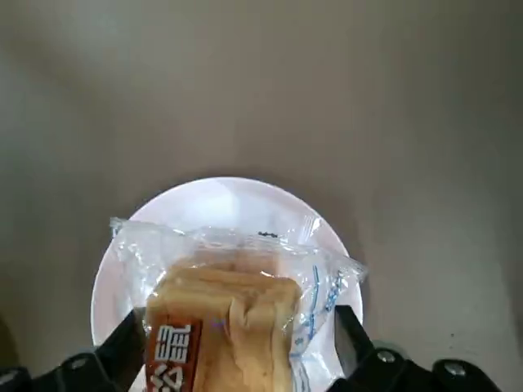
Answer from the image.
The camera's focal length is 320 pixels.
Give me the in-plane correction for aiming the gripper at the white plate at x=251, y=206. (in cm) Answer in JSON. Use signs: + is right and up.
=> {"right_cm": 0.0, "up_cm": 3.9}
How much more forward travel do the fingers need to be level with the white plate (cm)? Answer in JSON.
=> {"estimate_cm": 7.9}
